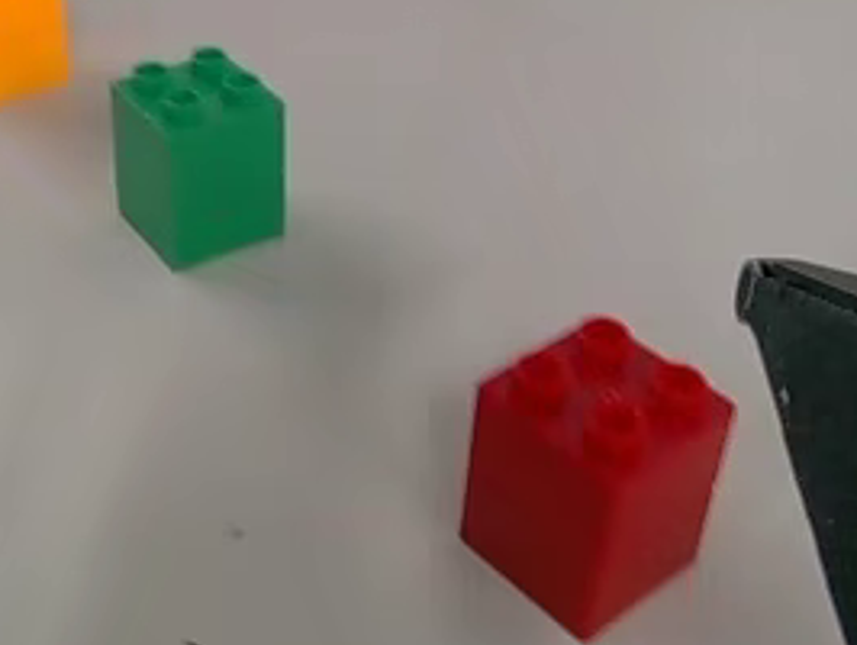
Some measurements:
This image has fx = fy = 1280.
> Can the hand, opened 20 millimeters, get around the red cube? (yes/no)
no
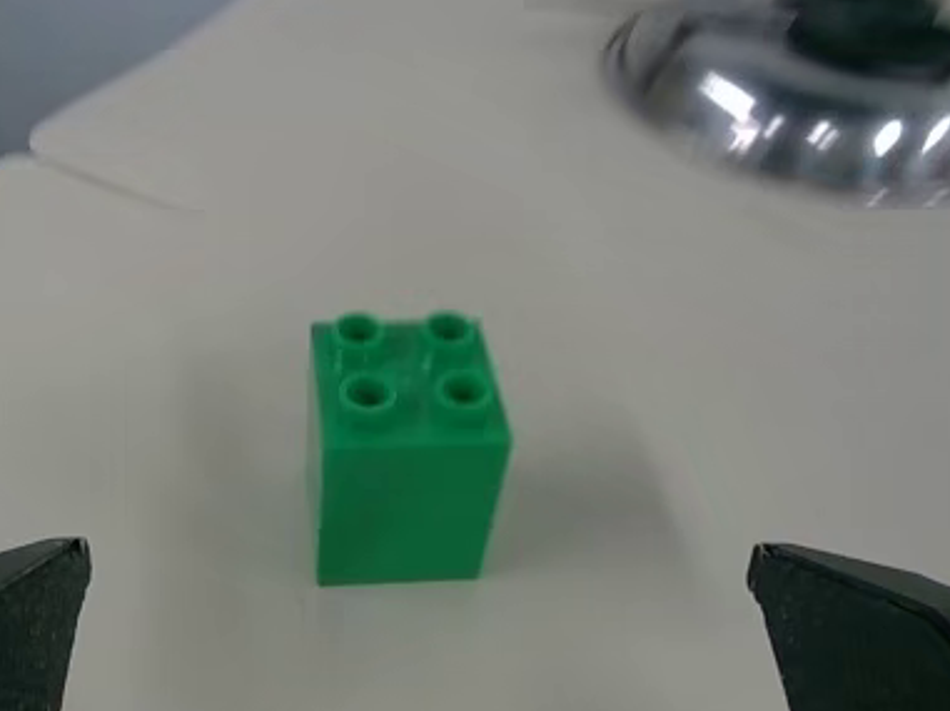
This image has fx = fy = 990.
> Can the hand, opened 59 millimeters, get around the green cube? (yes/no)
yes
